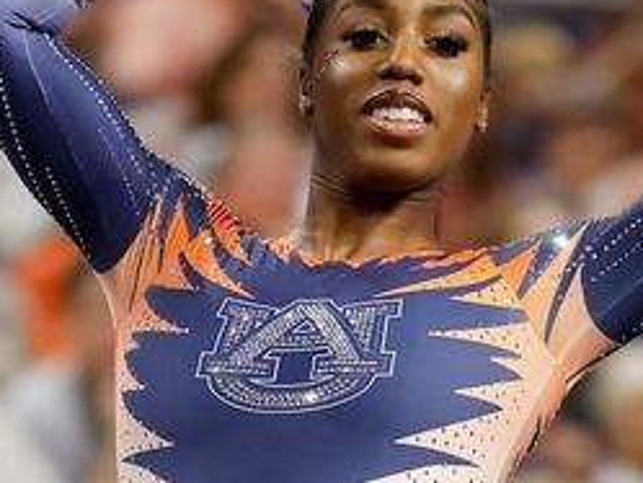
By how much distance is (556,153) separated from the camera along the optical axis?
64.0 feet

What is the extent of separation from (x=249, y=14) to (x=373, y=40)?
11724mm

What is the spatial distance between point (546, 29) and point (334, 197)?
13783 millimetres

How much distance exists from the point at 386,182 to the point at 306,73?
0.26 metres

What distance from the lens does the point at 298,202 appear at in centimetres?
1791

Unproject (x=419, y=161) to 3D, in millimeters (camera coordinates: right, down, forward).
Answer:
(101, -82, 8195)

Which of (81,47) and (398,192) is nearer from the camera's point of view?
(398,192)

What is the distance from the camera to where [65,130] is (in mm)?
8245

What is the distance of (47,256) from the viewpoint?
18.2 m

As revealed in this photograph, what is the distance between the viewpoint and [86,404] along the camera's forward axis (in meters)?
16.8

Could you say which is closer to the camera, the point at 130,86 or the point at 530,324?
the point at 530,324

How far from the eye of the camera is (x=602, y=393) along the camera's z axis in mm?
18031

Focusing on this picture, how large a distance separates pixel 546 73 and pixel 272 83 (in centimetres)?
157

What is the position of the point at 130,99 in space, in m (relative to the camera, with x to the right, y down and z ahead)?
(-0.46, -0.34, 19.35)

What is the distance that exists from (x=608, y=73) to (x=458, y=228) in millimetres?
1987

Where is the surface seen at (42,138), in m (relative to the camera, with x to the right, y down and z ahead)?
(-0.29, -0.11, 8.25)

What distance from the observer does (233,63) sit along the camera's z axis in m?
19.0

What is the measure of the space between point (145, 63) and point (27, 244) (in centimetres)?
110

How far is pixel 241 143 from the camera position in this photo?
1775 centimetres

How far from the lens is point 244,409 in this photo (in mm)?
8010
